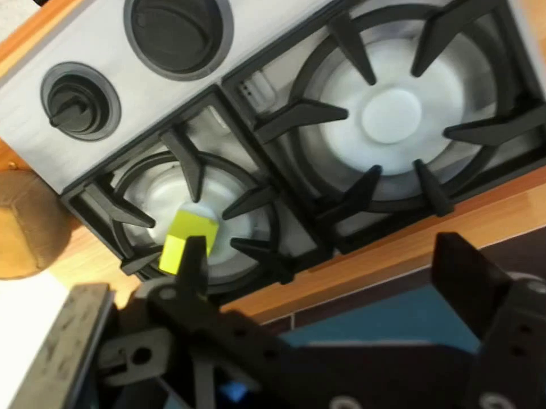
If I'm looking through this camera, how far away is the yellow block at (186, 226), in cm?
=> It's 25.8 centimeters away.
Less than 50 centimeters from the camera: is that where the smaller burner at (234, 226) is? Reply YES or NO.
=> YES
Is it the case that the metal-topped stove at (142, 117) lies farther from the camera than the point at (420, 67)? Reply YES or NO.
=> YES
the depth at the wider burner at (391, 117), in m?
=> The wider burner at (391, 117) sits about 0.226 meters away.
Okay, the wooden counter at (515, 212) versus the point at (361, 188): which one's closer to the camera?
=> I'd say the point at (361, 188).
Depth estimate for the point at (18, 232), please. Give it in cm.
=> Looks like 25.4 centimeters.
